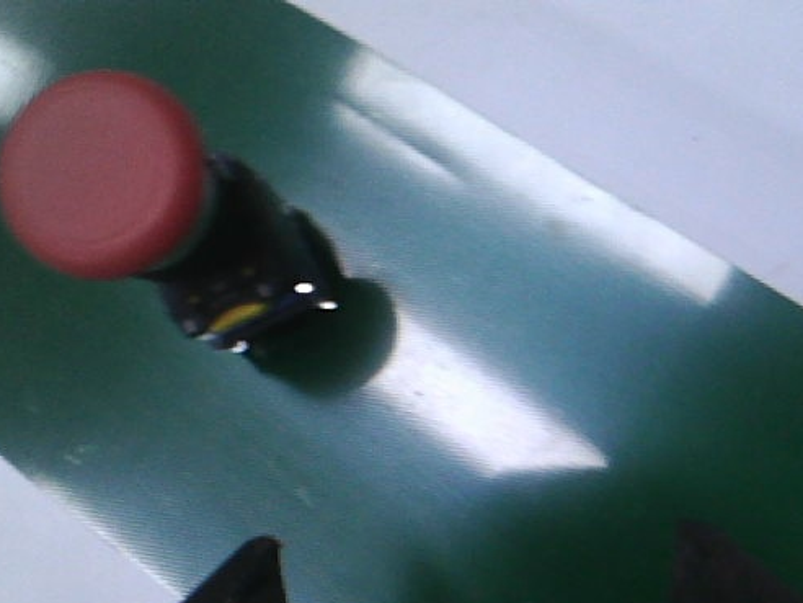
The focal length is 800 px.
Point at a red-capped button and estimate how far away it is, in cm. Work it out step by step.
Position in the image: (102, 162)
Edge pixels: (101, 71), (101, 278)
Span in the image = 278 - 71 = 207 px
Real span ≈ 3.2 cm
Distance = focal length · real span / span in the image = 800 · 3.2 / 207 = 12.4 cm
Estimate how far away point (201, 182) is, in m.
0.129
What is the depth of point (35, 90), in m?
0.230
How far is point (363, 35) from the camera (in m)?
0.296
